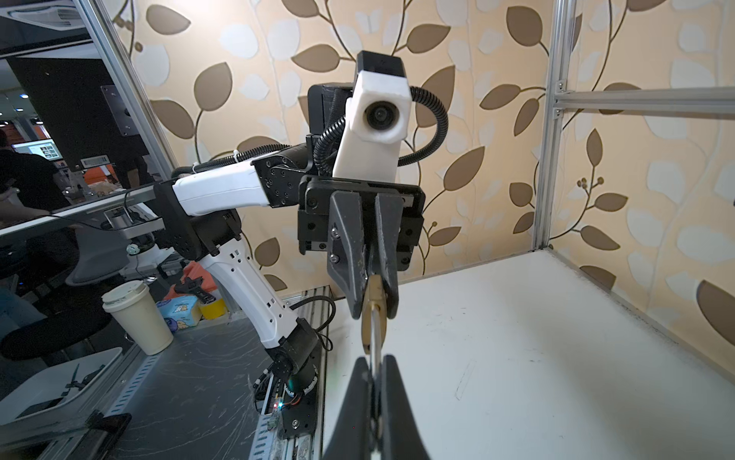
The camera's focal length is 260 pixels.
Of the spot at pixel 111,351 and the spot at pixel 394,193, the camera is closer to the spot at pixel 394,193.
Of the spot at pixel 668,213 and the spot at pixel 567,434, the one farther from the camera is the spot at pixel 668,213.
Of the spot at pixel 244,287 and the spot at pixel 185,233, the one nearer the lens is the spot at pixel 185,233.
The camera depth at the spot at pixel 671,373 is 461 mm.
